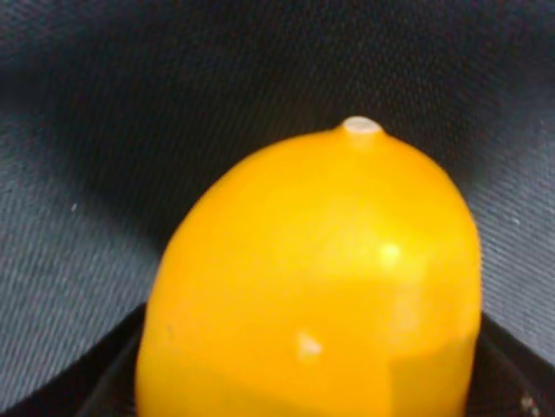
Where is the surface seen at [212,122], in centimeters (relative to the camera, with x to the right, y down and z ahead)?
(-1.6, -2.0, 13.0)

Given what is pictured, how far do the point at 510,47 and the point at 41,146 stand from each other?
0.380 feet

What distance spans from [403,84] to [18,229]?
0.107 m

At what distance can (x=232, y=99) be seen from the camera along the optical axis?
0.128 meters

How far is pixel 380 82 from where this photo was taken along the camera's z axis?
128 millimetres

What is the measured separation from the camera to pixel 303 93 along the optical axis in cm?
12.8

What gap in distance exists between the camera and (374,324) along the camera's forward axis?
0.080 meters

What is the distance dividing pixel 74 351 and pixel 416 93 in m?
0.122

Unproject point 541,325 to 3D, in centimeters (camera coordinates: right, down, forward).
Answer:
(8.1, 3.7, 16.3)

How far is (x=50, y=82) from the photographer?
4.91 inches

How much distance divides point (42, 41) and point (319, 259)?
0.085m

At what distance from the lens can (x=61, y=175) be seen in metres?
0.136

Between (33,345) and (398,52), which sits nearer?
(398,52)

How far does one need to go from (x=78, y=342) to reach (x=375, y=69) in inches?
4.54

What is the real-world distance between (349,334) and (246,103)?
68 mm

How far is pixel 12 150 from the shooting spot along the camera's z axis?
132mm

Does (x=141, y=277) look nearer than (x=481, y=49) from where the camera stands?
No

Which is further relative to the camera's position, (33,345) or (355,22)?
(33,345)

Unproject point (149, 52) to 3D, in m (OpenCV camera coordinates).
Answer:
(-0.029, -0.035, 0.122)

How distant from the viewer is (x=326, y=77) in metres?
0.126

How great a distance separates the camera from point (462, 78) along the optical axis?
128 mm
